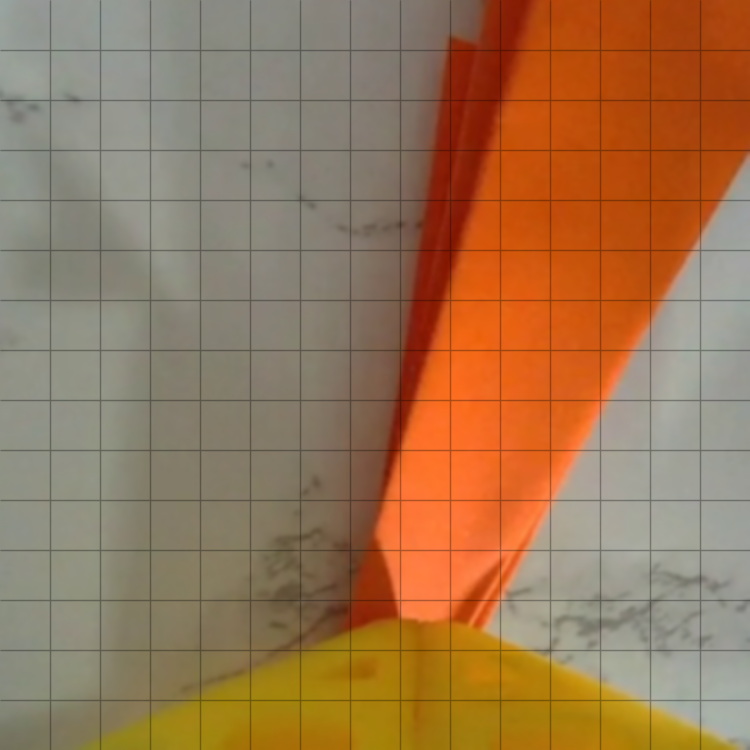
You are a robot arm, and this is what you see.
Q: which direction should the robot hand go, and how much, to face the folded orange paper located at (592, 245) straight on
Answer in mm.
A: 19 mm to the right and 39 mm up
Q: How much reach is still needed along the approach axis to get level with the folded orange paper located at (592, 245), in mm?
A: Approximately 25 mm
